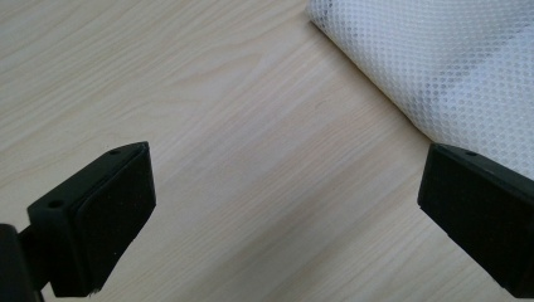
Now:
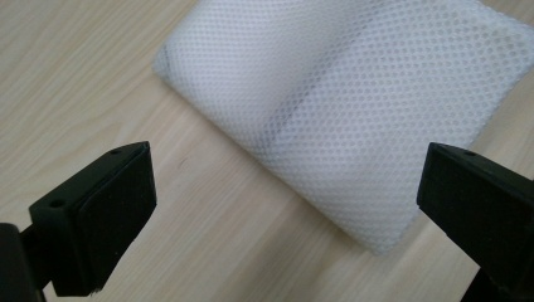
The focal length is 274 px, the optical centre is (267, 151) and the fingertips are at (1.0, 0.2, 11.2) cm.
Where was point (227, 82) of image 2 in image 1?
[389, 36]
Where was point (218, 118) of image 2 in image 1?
[371, 71]
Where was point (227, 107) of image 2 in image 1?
[384, 62]
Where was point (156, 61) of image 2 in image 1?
[313, 1]
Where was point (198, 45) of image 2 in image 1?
out of view
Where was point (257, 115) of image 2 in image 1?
[418, 73]
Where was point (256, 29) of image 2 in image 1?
out of view
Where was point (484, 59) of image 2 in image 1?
out of view
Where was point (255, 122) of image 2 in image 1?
[414, 81]
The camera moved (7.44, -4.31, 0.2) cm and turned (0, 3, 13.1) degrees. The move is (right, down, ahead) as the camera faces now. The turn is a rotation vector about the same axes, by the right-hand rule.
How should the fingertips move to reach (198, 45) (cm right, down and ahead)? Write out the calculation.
In image 1: out of view, so can't triangulate
Depth ≈ 19.7 cm
Right of the camera = (x - centre x) · depth / focal length = (198 - 267) · 19.7 / 274 = -5.0 cm
Down from the camera = (y - centre y) · depth / focal length = (45 - 151) · 19.7 / 274 = -7.6 cm
From the fingertips = (right, down, depth) - fingertips = (-5.0, -7.6, 19.7) - (1.0, 0.2, 11.2) = (-6.0, -7.8, 8.5) cm
Would the fingertips close on that exact spot? no
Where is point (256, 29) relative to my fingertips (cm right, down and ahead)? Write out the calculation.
In image 1: out of view, so can't triangulate
Depth ≈ 19.9 cm
Right of the camera = (x - centre x) · depth / focal length = (256 - 267) · 19.9 / 274 = -0.8 cm
Down from the camera = (y - centre y) · depth / focal length = (29 - 151) · 19.9 / 274 = -8.9 cm
From the fingertips = (right, down, depth) - fingertips = (-0.8, -8.9, 19.9) - (1.0, 0.2, 11.2) = (-1.8, -9.1, 8.7) cm
Would the fingertips close on that exact spot? no
